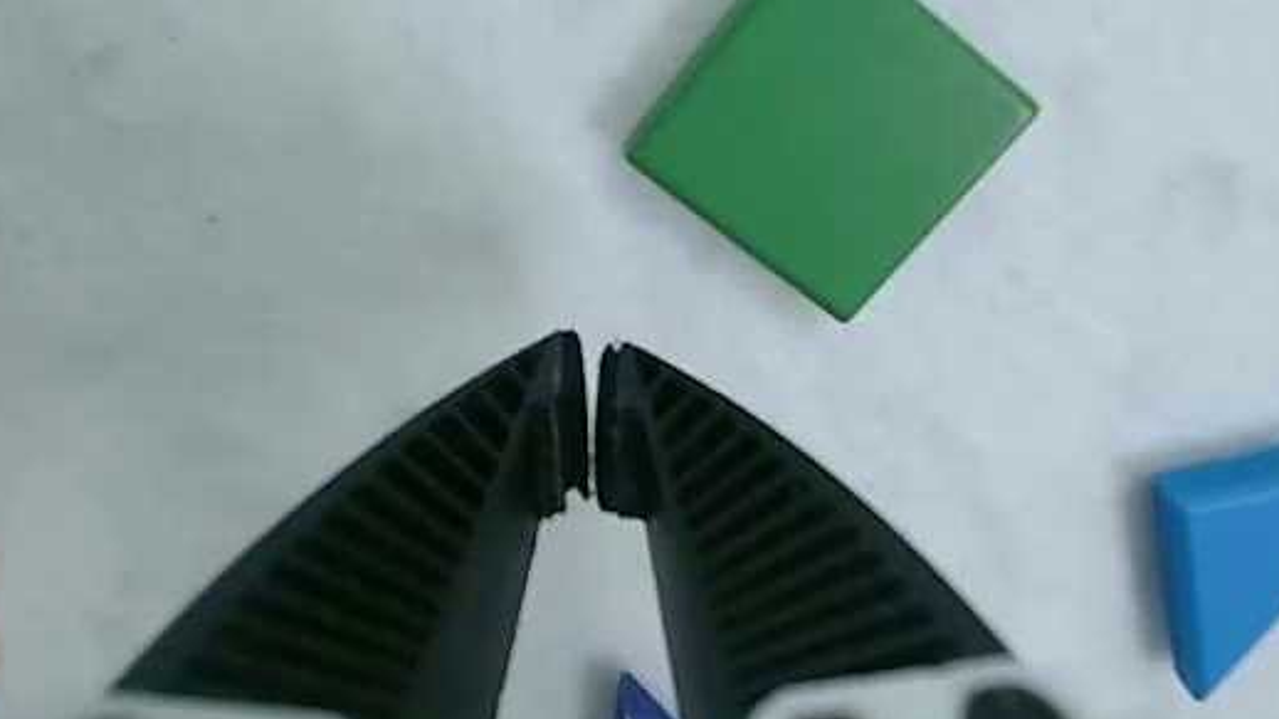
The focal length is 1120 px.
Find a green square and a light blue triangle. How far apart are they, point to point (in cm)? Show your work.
Green square: pixel (833, 119), depth ≈ 13.6 cm
Light blue triangle: pixel (1267, 544), depth ≈ 15.5 cm
Gap in the image plane ≈ 8.5 cm
Depth gap = 15.5 - 13.6 = 1.9 cm
Total distance = √(gap in the image plane² + depth gap²) = √(8.5² + 1.9²) = 8.7 cm
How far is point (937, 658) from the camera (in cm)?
8.4
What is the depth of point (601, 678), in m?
0.17
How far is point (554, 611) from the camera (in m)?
0.17
